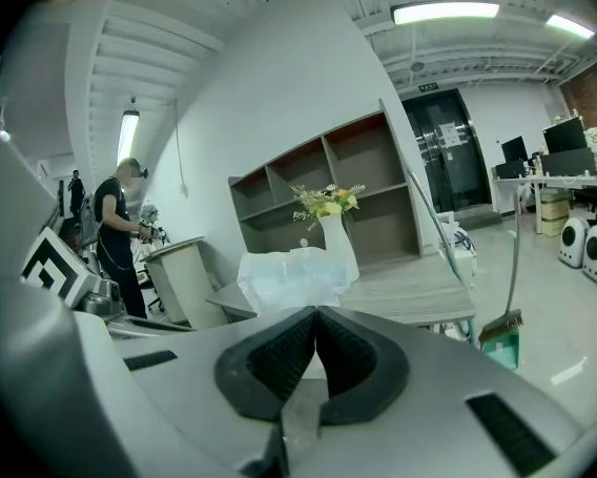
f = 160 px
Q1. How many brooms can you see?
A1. There is one broom visible, on the right.

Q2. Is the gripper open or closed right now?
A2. Mostly closed, with a narrow gap

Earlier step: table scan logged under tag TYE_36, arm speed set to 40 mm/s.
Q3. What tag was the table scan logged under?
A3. The table scan was logged under tag TYE_36.

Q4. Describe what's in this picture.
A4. A wide-angle gripper view of an office or lab, with a white vase of flowers and a pale bluish-white plastic-looking item on a table, a grey shelf behind, a person in dark clothes on the left, and a broom and desks with monitors on the right.

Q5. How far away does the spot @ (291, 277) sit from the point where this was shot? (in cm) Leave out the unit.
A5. 12.5

